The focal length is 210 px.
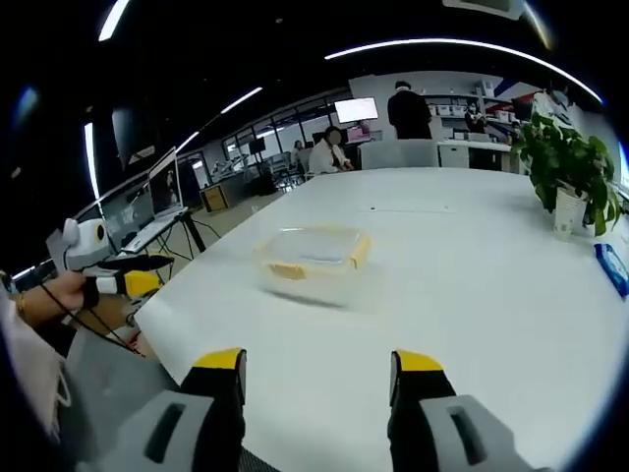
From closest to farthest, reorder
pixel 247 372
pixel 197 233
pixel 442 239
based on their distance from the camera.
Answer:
pixel 247 372, pixel 442 239, pixel 197 233

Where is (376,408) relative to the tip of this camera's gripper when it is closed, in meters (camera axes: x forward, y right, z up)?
(0.027, 0.049, -0.102)

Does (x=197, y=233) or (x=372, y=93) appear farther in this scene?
(x=372, y=93)

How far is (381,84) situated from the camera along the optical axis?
3401mm

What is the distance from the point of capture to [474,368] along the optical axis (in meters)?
0.147

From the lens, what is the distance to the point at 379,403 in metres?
0.158

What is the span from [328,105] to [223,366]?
5.577 m

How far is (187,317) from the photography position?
1.160 ft

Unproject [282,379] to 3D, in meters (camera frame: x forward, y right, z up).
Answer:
(0.210, -0.040, -0.154)

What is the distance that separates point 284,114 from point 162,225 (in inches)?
212.22

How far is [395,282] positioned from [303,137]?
5438mm

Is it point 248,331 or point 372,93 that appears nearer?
point 248,331

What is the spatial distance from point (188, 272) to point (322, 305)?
0.450 metres

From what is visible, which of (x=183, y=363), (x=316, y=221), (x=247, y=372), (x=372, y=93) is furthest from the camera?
(x=372, y=93)

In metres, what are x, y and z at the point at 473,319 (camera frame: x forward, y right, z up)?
(0.197, 0.201, -0.088)

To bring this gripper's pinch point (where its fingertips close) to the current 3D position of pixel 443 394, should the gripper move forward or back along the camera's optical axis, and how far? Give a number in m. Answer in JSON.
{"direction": "back", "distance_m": 0.073}

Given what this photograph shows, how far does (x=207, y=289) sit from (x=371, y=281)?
354 millimetres

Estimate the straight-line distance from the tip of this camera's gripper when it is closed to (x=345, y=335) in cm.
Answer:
13.2

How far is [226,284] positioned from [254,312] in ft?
0.445

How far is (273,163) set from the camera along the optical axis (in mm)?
4922

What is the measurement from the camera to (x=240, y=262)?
0.491 metres

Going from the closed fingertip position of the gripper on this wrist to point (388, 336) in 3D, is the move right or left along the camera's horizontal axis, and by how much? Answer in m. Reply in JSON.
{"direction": "right", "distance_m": 0.077}

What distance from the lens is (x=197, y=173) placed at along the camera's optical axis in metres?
4.969

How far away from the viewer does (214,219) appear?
3.817 metres

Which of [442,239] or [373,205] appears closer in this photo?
[442,239]

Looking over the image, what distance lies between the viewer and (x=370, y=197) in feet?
2.114

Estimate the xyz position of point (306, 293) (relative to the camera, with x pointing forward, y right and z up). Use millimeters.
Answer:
(333, -17, -71)
